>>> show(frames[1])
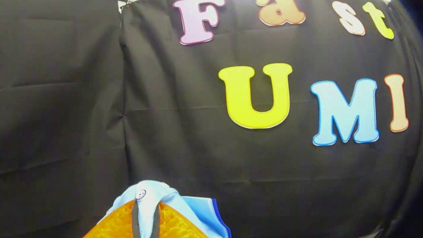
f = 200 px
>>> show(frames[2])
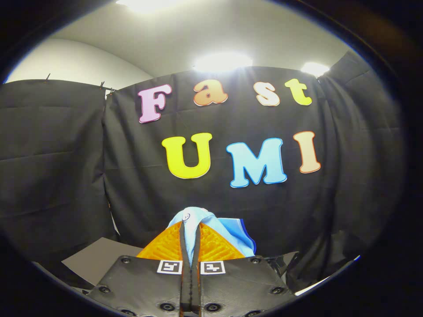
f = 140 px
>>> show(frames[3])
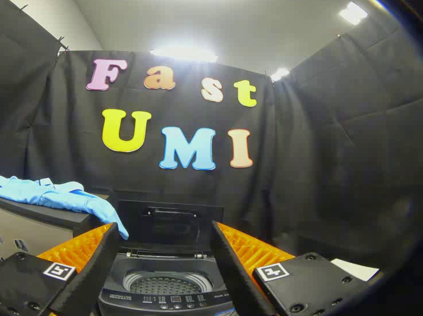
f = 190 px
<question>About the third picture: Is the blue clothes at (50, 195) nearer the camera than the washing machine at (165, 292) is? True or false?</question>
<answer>True.</answer>
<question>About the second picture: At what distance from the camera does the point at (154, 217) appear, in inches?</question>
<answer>34.1 in.</answer>
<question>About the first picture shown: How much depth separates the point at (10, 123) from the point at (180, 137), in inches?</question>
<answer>19.3 in.</answer>
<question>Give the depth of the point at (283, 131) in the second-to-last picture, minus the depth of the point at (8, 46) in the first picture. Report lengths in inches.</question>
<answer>17.5 in.</answer>
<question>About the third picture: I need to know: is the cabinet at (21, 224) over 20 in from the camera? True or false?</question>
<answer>False.</answer>
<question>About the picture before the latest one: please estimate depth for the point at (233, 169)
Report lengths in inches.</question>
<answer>34.2 in.</answer>
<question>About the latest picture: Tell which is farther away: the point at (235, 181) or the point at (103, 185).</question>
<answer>The point at (235, 181).</answer>
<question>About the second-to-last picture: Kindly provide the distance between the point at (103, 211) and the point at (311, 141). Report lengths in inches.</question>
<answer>59.8 in.</answer>
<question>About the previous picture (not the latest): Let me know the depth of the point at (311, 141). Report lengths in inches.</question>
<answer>31.1 in.</answer>
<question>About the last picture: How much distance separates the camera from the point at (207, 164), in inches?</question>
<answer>47.2 in.</answer>
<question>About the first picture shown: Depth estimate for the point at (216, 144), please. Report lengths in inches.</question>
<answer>34.5 in.</answer>
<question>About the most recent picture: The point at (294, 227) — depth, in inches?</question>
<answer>39.3 in.</answer>
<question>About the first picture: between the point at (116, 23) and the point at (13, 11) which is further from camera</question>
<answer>The point at (116, 23).</answer>
